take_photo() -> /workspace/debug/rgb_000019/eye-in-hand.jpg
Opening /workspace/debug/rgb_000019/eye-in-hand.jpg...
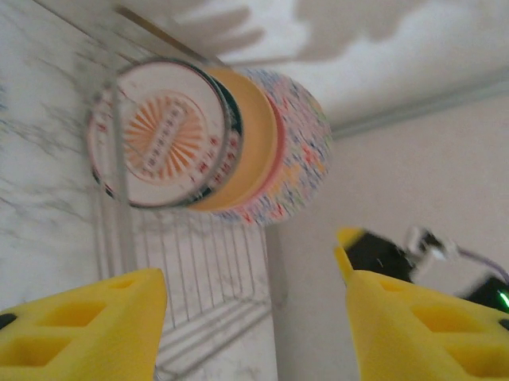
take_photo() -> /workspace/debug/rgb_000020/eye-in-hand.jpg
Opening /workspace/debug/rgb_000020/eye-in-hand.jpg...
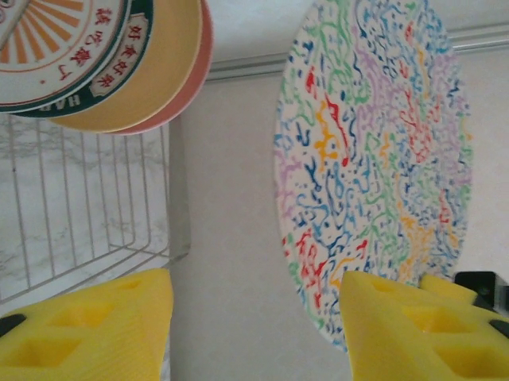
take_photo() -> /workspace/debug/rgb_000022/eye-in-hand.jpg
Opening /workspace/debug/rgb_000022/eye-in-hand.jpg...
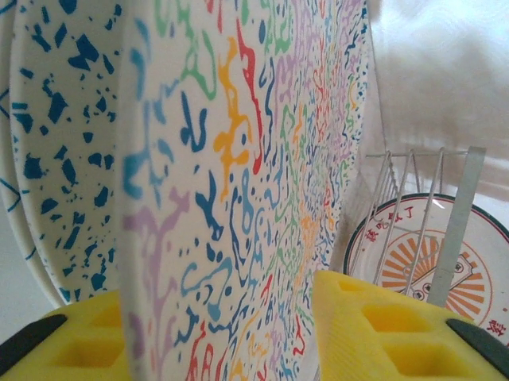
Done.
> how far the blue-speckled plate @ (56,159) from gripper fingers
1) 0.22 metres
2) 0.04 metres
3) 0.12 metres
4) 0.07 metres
4
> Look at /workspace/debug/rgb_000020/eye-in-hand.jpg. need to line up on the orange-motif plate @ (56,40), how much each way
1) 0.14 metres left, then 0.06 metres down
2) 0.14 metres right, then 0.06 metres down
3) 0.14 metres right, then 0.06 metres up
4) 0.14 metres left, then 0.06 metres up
4
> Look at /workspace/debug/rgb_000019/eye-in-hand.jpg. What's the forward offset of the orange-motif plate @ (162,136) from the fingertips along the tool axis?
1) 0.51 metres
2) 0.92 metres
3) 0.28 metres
3
